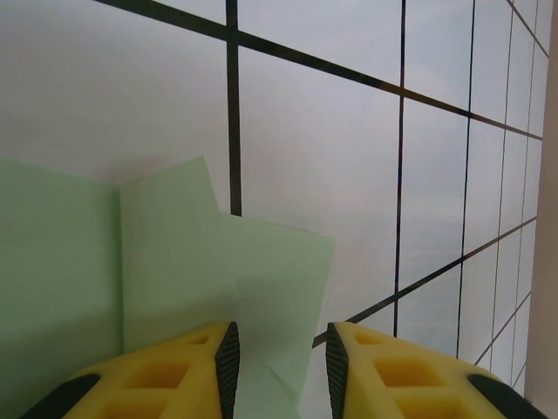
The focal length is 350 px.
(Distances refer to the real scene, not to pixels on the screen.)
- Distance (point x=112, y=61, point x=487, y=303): 34.0 centimetres
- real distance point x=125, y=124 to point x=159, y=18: 2.6 centimetres
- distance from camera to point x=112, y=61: 7.2 centimetres
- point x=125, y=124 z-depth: 7.5 centimetres
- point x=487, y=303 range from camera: 30.4 centimetres
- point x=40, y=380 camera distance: 6.7 centimetres
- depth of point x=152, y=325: 8.3 centimetres
